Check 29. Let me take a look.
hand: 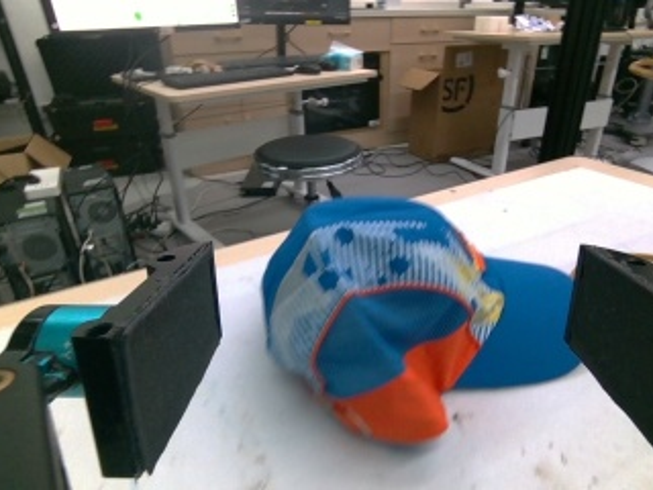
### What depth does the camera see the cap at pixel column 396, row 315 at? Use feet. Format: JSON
{"value_ft": 0.8}

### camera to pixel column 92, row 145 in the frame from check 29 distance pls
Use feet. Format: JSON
{"value_ft": 8.4}

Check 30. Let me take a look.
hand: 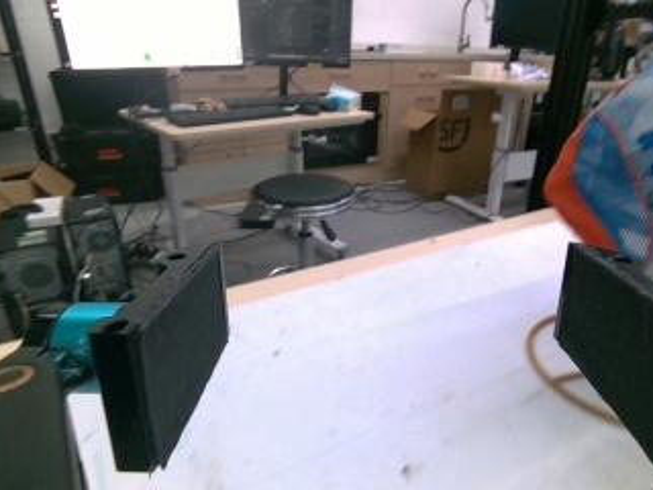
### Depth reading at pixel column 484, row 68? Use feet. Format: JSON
{"value_ft": 7.9}

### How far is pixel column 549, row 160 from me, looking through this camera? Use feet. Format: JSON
{"value_ft": 4.5}

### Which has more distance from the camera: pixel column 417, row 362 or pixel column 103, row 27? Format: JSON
{"value": "pixel column 103, row 27"}

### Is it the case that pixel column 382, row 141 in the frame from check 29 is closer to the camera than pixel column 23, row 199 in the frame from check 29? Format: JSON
{"value": false}

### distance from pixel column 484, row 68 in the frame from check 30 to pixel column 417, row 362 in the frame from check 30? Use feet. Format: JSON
{"value_ft": 8.0}

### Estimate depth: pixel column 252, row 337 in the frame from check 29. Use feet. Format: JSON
{"value_ft": 1.1}

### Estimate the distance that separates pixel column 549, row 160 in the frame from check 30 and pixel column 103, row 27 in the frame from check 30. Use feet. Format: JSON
{"value_ft": 4.9}

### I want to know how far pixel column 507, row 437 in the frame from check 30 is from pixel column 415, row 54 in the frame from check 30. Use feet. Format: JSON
{"value_ft": 9.6}

